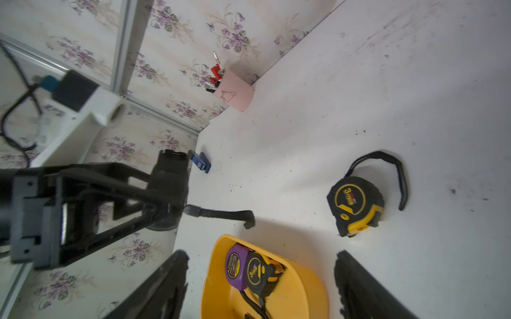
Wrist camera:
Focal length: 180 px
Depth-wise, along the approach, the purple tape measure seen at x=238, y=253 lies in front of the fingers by 181 millimeters.
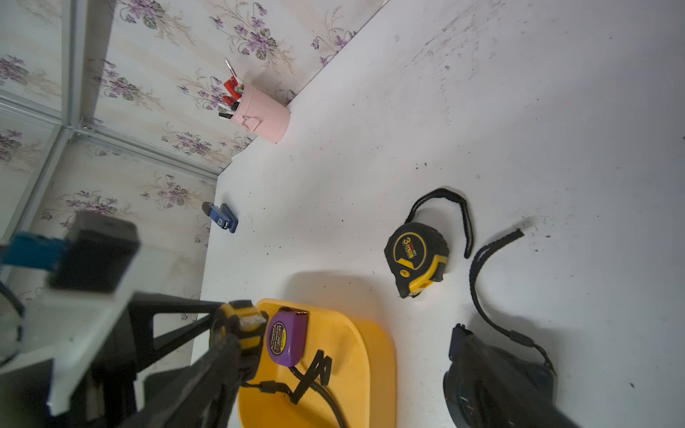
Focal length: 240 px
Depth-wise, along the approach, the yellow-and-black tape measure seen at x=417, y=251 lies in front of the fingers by 140 millimeters.
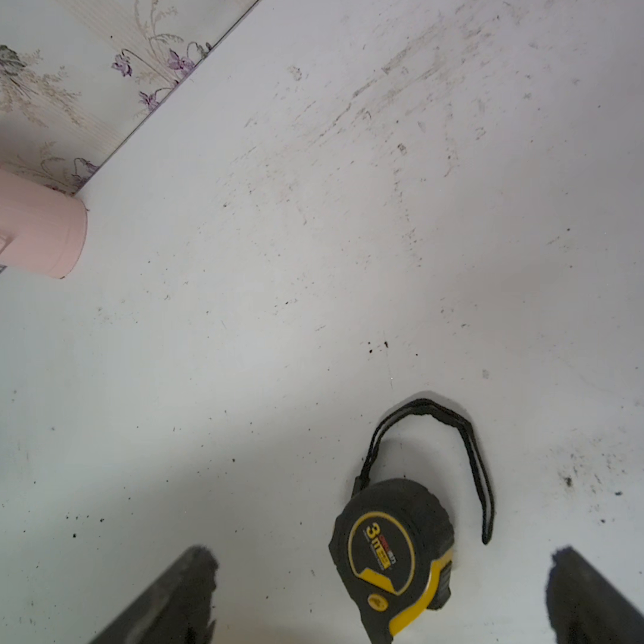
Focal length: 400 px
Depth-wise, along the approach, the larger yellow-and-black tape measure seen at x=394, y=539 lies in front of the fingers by 76 millimeters.
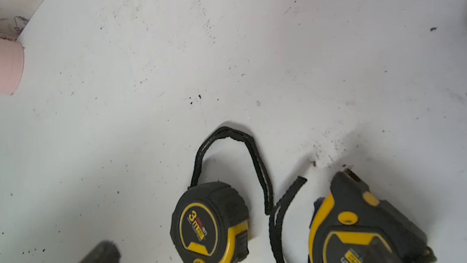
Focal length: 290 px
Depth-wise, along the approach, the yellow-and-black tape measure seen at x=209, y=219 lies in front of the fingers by 94 millimeters.
